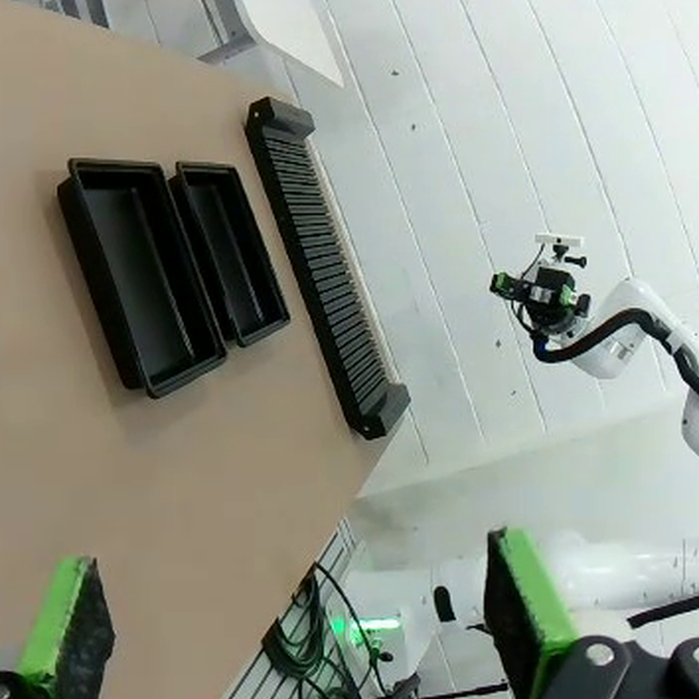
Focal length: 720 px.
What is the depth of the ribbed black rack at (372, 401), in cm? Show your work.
Physical size ≈ 47.2 cm
Edge pixels: (269, 99), (385, 432)
Size in pixels = √((385 - 269)² + (432 - 99)²) = 353 px
Distance = focal length · physical size / size in pixels = 720 · 47.2 / 353 = 96.3 cm
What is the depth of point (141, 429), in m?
0.53
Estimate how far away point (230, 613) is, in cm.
55.8
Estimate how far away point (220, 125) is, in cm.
84.3
